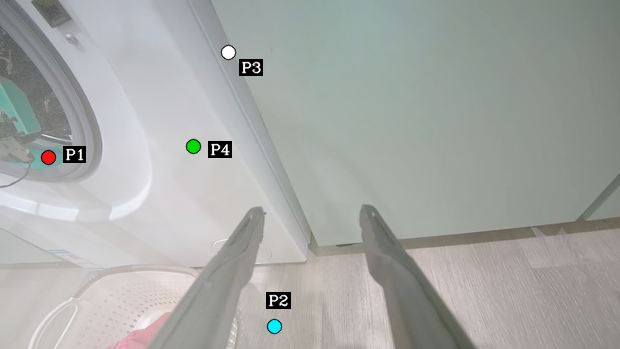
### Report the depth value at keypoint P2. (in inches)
17.2

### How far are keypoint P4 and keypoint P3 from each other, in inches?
4.4

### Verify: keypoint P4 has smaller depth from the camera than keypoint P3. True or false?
False

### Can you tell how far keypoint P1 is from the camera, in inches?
12.6

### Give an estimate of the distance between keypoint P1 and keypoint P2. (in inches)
17.8

